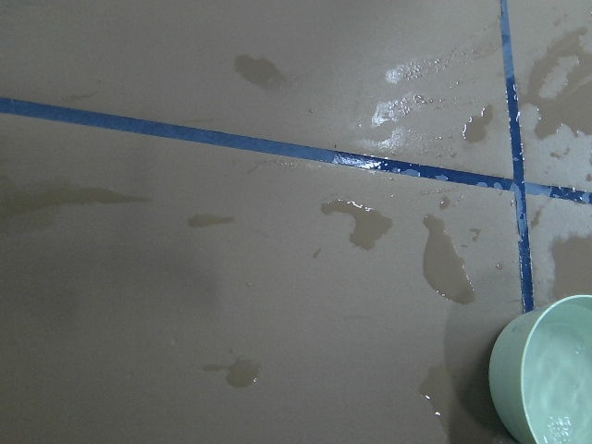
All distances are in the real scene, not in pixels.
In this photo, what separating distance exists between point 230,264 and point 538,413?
0.780 ft

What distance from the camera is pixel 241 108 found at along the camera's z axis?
29.9cm

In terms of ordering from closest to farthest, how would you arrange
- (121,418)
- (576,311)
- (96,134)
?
(121,418)
(96,134)
(576,311)

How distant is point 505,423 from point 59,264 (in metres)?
0.30

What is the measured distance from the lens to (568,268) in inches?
13.60

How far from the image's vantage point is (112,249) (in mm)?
258

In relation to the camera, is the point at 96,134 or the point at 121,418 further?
the point at 96,134

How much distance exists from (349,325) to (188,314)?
105 millimetres

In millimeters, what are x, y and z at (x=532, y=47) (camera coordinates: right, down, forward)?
(213, -160, 387)

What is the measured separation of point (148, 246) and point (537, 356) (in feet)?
0.92

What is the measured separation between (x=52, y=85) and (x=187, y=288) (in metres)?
0.15

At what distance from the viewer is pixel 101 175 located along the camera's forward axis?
0.870 feet

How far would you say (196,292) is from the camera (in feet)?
0.87

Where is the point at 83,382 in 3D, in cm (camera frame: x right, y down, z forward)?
(-11.9, 8.8, 24.0)

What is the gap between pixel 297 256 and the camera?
0.29m

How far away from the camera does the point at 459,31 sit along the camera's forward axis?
36.7 centimetres

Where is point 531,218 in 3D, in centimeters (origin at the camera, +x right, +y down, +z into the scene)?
(18.9, -0.5, 34.6)

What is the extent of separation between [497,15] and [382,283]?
271 mm

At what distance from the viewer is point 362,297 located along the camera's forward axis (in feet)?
0.96

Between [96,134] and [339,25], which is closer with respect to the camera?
[96,134]

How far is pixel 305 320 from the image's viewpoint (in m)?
0.28

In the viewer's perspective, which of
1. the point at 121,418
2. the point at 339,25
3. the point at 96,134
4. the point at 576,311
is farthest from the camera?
the point at 339,25

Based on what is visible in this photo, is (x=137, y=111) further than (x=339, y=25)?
No
